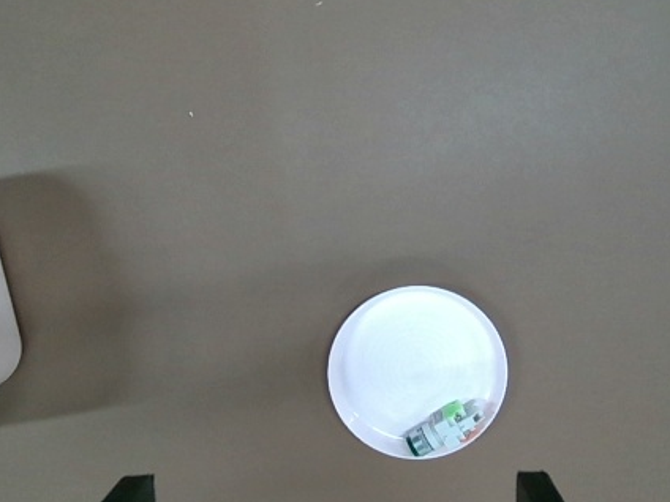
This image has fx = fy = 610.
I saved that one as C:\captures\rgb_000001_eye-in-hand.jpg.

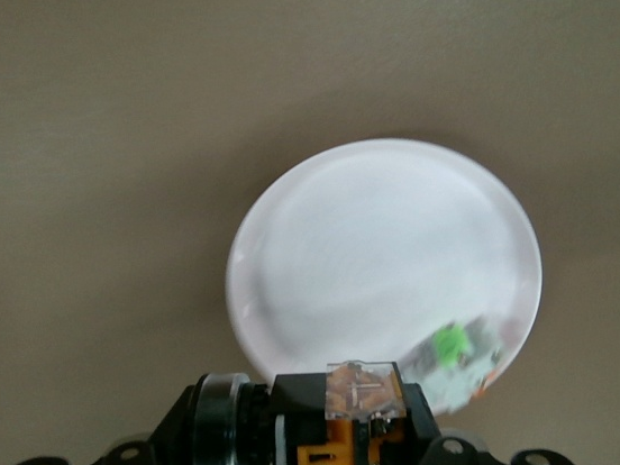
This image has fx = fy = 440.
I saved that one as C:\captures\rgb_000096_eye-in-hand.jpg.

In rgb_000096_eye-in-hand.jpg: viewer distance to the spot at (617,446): 30.1 centimetres
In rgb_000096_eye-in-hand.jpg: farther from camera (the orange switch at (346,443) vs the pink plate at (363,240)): the pink plate
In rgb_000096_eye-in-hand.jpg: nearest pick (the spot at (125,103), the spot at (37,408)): the spot at (125,103)
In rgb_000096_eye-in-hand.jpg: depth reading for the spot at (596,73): 22.3 centimetres
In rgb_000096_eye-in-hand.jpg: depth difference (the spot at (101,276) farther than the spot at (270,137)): 4.1 centimetres
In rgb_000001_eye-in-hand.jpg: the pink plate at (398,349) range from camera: 63.5 centimetres
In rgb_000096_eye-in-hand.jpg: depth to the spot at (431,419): 12.5 centimetres
